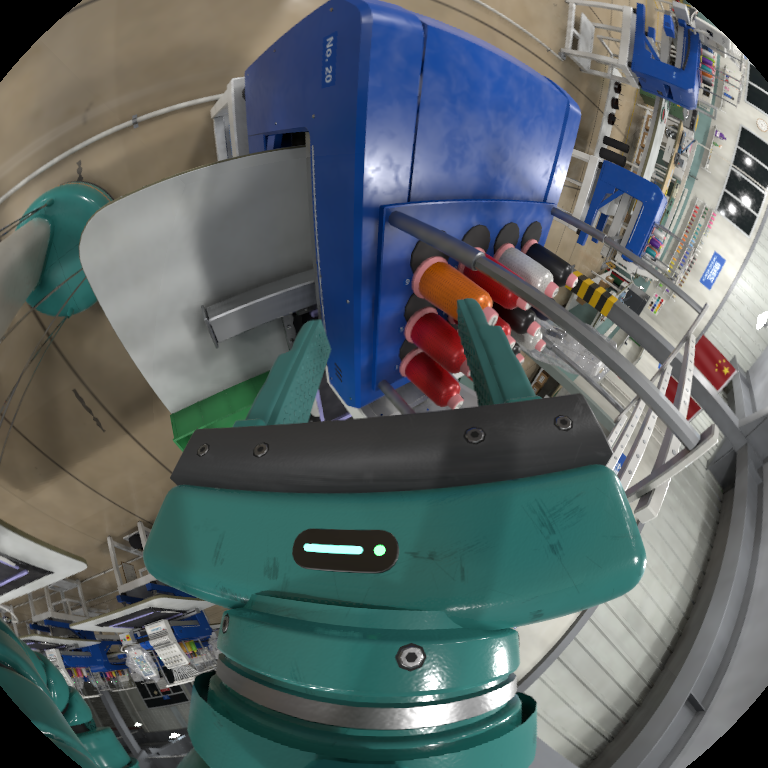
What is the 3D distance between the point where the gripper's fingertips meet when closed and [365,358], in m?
0.306

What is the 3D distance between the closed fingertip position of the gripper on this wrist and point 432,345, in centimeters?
26.6

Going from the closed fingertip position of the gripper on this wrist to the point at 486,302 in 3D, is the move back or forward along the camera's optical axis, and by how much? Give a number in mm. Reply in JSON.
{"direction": "forward", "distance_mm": 175}

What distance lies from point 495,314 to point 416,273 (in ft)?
0.379

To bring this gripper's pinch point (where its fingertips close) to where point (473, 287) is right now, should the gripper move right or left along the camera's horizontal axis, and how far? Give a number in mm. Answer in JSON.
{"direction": "right", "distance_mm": 104}

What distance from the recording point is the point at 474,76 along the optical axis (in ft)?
0.643

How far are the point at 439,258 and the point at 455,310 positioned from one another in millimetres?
84

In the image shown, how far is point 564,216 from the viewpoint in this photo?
0.431 meters

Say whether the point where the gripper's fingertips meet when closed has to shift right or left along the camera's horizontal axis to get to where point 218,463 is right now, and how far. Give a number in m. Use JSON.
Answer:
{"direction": "left", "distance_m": 0.046}

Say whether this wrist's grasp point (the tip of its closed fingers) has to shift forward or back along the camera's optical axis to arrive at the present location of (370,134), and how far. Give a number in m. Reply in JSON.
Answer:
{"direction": "forward", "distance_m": 0.061}

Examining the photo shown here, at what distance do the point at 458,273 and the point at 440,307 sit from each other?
0.164ft

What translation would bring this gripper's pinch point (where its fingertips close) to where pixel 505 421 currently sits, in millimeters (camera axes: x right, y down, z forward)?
(23, 39, -89)

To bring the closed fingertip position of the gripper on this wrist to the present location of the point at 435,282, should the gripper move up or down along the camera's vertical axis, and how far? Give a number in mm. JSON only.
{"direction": "up", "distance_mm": 96}

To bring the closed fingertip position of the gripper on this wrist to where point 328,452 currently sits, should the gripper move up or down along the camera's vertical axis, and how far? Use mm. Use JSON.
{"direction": "down", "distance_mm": 46}

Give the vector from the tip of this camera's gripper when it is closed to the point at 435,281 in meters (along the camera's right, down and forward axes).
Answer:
(0.061, -0.097, 0.199)

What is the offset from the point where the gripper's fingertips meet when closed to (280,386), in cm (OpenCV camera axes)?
(-4.3, 3.1, -4.2)

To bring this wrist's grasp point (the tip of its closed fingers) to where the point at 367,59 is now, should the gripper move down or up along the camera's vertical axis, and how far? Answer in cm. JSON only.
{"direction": "up", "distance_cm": 25.8}

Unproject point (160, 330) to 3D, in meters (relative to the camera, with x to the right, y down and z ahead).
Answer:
(-0.413, -0.099, 0.429)

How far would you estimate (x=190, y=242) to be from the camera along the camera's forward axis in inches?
14.55

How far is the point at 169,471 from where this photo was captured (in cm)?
181.8
